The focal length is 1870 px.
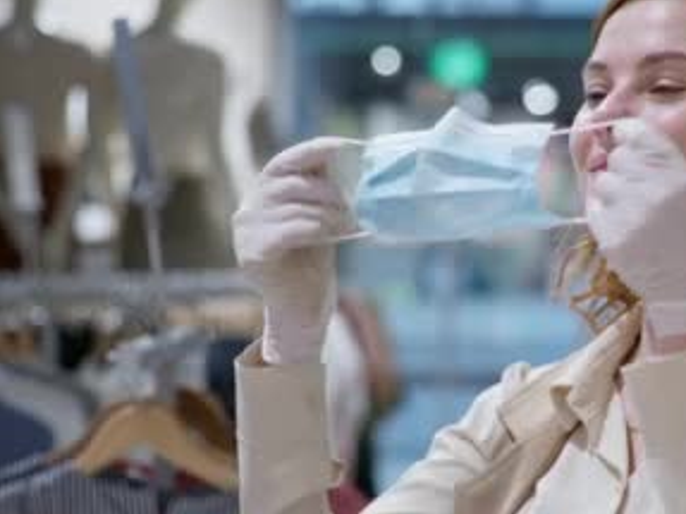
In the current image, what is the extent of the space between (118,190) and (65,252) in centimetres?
30

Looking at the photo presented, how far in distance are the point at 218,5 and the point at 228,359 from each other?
3.67m

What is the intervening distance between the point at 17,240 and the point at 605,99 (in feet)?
9.89

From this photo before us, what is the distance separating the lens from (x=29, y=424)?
303 cm

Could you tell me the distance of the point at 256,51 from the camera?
6.76 m

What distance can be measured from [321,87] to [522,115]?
79 centimetres

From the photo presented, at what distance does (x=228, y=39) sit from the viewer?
6.74 meters

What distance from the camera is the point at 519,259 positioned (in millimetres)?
6686

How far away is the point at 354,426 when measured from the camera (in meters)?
4.21

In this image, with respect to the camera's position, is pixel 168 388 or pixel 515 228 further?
pixel 168 388

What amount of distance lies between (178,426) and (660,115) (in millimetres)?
868

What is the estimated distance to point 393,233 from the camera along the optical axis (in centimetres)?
143

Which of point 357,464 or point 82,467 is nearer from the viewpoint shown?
point 82,467

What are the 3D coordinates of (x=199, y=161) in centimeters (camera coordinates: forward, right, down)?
(424, -32, -21)

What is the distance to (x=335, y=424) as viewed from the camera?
12.4 feet

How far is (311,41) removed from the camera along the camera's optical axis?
7083 millimetres

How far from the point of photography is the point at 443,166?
4.66 feet

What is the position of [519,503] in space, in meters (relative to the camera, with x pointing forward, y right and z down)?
(1.55, 0.15, 0.21)

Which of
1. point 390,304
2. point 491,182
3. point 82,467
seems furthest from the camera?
point 390,304

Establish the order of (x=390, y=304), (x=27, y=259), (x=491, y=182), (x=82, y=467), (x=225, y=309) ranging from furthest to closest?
(x=390, y=304)
(x=225, y=309)
(x=27, y=259)
(x=82, y=467)
(x=491, y=182)

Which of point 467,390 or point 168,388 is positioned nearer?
point 168,388

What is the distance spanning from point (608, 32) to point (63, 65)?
2.94 meters

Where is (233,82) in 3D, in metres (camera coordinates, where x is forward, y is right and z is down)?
(4.30, -0.25, -0.40)
